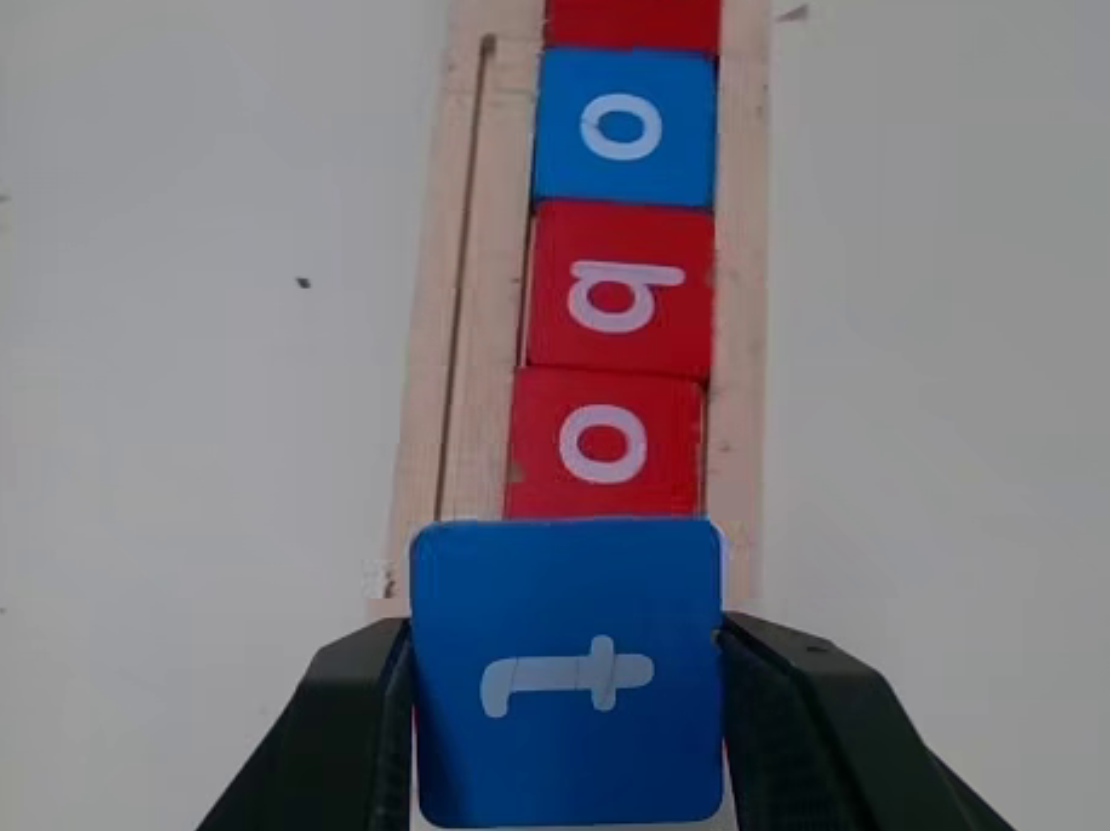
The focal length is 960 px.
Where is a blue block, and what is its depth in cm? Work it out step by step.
Pixel: (565, 657)
Edge pixels: (565, 522), (572, 825)
Apparent size = √((572 − 565)² + (825 − 522)²) = 303 px
Actual size ≈ 3.0 cm
Depth = focal length × actual size ÷ apparent size = 960 × 3.0 ÷ 303 = 9.5 cm
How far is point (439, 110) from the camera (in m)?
0.170
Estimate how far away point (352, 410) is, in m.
0.166
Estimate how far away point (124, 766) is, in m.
0.159
